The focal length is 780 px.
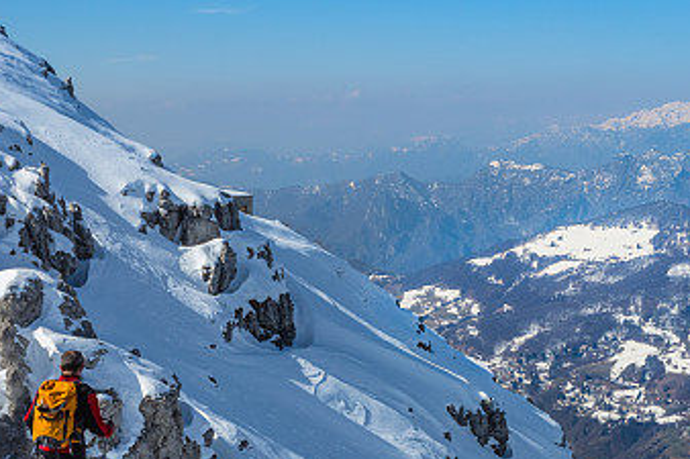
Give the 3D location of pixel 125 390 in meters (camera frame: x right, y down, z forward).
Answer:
(-7.57, 5.89, 31.06)

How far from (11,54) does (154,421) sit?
183 feet

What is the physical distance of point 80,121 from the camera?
7122cm

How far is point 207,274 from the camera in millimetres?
52368

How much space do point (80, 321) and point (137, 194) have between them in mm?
25099

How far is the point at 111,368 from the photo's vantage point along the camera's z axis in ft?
104

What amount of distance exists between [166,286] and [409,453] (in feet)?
58.1

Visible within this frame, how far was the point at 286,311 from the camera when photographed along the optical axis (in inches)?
2187

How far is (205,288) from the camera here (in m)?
52.0

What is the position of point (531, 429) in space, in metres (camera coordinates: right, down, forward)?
(17.93, 19.20, 72.85)

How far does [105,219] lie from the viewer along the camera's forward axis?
5352 centimetres

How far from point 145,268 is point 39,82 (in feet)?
97.5

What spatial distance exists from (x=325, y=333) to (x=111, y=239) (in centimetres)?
1656

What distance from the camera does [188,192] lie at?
2313 inches

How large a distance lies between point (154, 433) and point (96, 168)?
3200cm

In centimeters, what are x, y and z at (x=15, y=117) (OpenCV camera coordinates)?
(-2077, -736, 5803)

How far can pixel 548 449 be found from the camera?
6886cm

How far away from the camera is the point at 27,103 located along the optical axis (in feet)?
209
